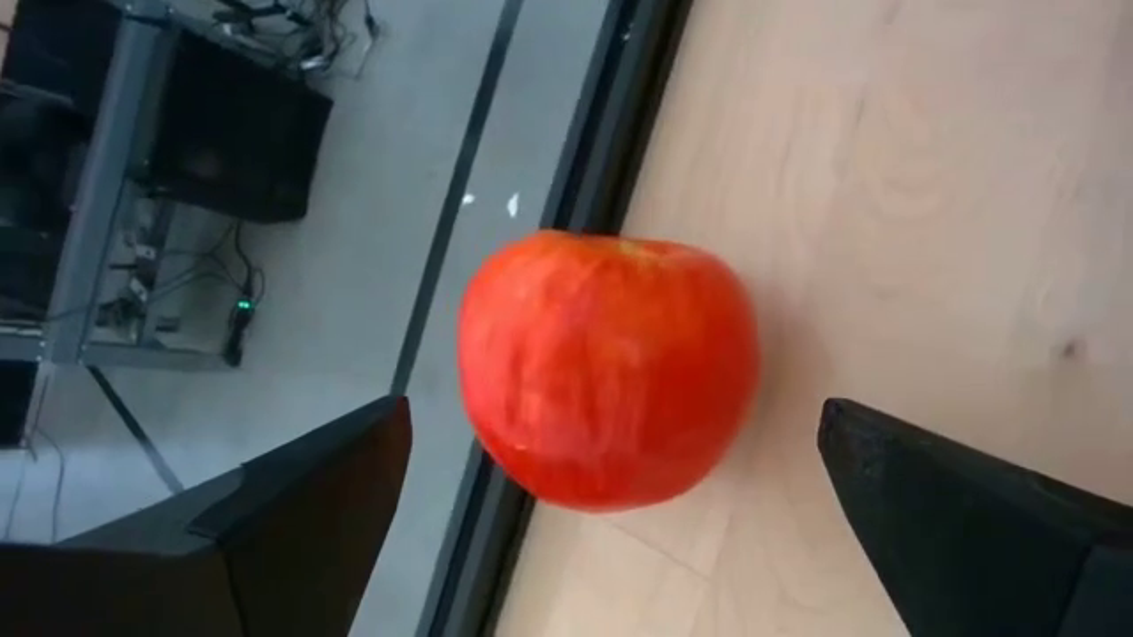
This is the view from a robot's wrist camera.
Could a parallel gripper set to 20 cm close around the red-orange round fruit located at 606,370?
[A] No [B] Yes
B
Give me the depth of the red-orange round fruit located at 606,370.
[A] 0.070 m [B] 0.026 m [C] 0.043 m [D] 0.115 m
D
